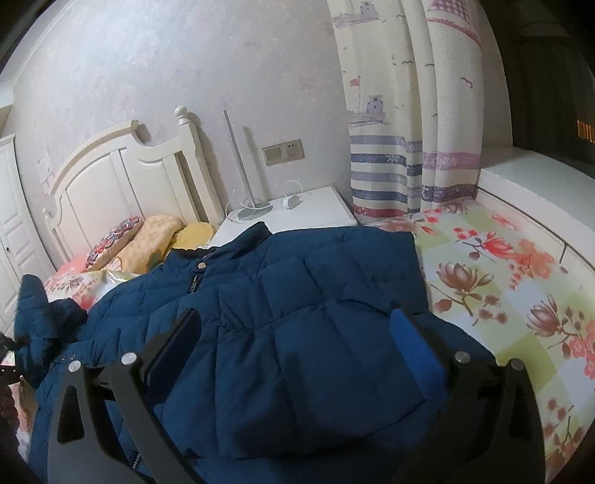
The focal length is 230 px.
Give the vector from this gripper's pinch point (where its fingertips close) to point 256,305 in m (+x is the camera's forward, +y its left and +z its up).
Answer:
(0.075, 0.038, -0.020)

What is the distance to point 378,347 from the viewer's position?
0.134m

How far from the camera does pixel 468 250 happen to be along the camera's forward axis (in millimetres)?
235

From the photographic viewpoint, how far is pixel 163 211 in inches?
40.33

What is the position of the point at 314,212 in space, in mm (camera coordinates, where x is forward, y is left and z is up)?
(817, -65, 115)

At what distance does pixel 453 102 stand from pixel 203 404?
45.3 cm

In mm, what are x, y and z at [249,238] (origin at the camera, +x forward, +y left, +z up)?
(333, 68, 9)

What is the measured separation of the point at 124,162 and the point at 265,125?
29.62 inches

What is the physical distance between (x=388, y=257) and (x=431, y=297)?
61mm

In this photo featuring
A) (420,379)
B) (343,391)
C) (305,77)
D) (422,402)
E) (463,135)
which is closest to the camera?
(420,379)

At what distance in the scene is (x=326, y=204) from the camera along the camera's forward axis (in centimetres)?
84.3

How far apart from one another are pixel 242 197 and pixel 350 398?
3.373 feet

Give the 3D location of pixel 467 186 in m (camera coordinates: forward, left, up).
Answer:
(0.314, -0.300, 0.101)

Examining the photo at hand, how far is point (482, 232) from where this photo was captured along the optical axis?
0.825 ft

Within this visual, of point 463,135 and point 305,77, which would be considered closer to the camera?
point 463,135

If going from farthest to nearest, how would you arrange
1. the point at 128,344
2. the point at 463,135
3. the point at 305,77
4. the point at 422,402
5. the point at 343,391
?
the point at 305,77, the point at 463,135, the point at 128,344, the point at 343,391, the point at 422,402

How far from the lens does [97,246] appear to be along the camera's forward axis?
76.5 centimetres

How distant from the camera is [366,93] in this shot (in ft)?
1.889

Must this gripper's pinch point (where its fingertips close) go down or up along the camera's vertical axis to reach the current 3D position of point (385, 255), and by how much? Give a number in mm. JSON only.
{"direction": "up", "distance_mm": 26}

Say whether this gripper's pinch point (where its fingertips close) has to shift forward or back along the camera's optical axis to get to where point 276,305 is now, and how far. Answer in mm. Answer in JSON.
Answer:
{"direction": "forward", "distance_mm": 69}

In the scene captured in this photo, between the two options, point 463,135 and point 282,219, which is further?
point 282,219

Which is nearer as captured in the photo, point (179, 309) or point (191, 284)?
point (179, 309)

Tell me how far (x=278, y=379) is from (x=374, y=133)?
70.0 centimetres

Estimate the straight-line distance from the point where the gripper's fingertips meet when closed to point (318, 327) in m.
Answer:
0.047

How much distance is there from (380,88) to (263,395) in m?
0.757

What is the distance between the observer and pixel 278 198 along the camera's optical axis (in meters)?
1.055

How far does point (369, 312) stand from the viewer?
0.530ft
